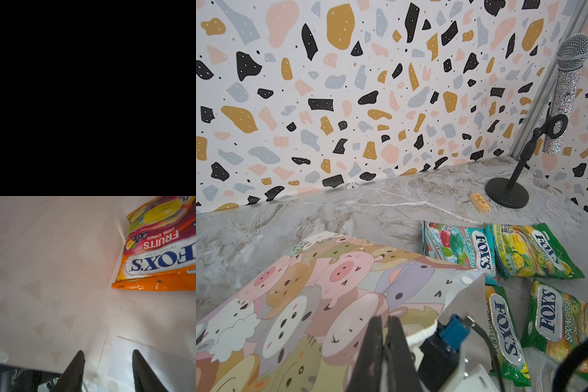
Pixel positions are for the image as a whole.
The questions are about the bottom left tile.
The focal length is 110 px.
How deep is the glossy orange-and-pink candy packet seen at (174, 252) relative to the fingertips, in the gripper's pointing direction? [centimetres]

7.5 centimetres

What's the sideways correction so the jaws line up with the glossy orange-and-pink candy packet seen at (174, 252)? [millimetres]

81 millimetres right

